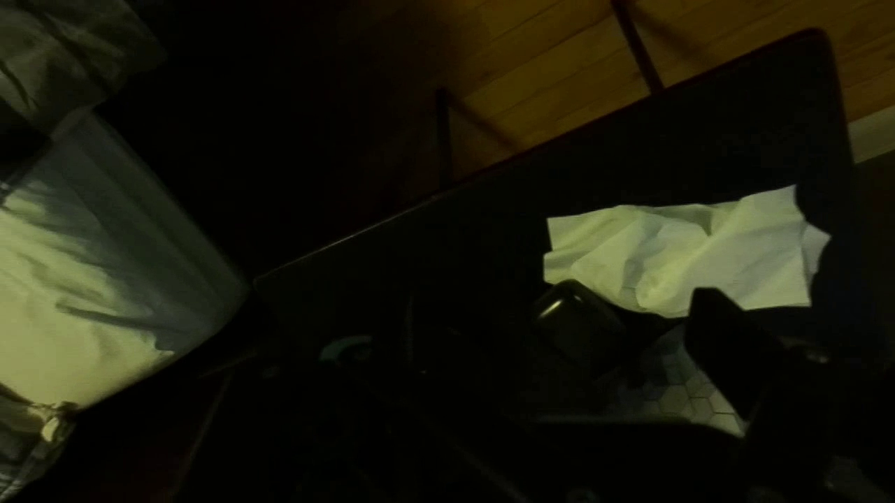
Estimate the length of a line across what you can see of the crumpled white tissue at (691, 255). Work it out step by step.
Actual span ≈ 21.1 cm
Edges: (543, 269), (826, 243)
Span in the image = √((826 - 543)² + (269 - 243)²) = 284 px
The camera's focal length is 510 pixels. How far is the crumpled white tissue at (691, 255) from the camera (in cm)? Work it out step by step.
Depth = focal length × actual span / span in the image = 510 × 21.1 / 284 = 37.9 cm
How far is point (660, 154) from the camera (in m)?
0.37
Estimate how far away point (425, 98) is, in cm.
109.4
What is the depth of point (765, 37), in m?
0.99
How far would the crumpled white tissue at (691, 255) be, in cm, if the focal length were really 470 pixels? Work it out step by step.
Depth = focal length × actual span / span in the image = 470 × 21.1 / 284 = 34.9 cm
